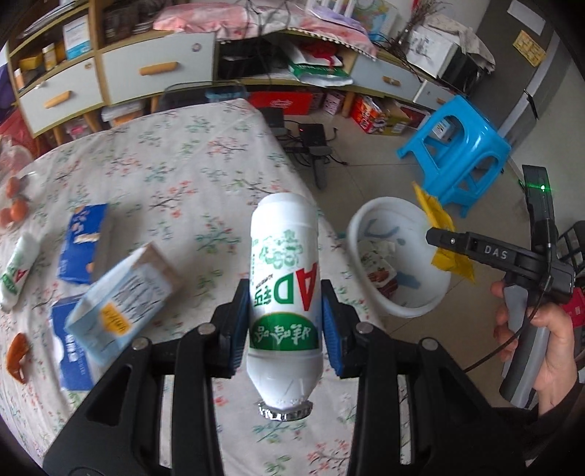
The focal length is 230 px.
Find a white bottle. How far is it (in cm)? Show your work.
Location: (283, 256)
Opposite edges: (250, 307), (321, 307)
Apparent size = 321 − 250 = 71 px
True size ≈ 3.2 cm
Distance from the camera = focal length × true size ÷ apparent size = 230 × 3.2 ÷ 71 = 10.4 cm
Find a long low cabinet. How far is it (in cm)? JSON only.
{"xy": [154, 70], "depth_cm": 47.2}
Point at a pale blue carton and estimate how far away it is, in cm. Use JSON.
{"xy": [121, 293], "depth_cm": 14.2}
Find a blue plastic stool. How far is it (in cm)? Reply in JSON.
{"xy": [461, 147], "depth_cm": 62.1}
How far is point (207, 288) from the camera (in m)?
0.204
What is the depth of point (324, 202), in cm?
71.3
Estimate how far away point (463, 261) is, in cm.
19.3
